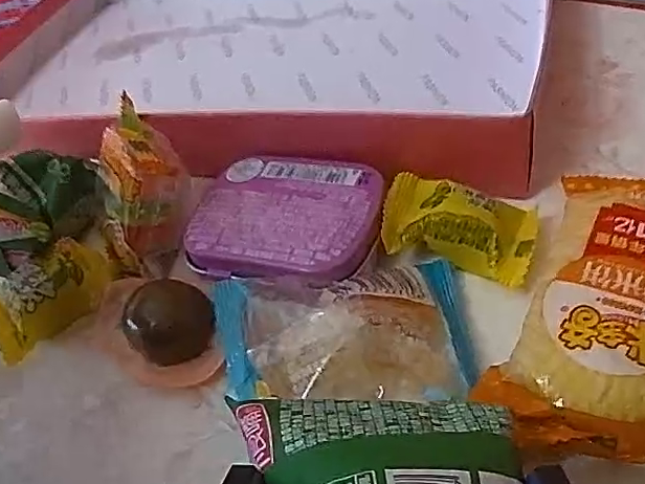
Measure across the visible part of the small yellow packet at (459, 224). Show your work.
True size ~ 2.1 cm
Endpoints: (450, 261), (470, 187)
Apparent size = sqrt((470 - 450)**2 + (261 - 187)**2) = 77 px
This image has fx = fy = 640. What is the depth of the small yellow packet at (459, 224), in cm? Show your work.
Depth = focal length * true size / apparent size = 640 * 2.1 / 77 = 17.5 cm
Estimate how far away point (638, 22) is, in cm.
27.1
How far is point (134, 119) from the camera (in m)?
0.187
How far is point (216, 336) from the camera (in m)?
0.170
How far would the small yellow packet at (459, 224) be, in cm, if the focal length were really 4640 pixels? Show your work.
Depth = focal length * true size / apparent size = 4640 * 2.1 / 77 = 126.5 cm
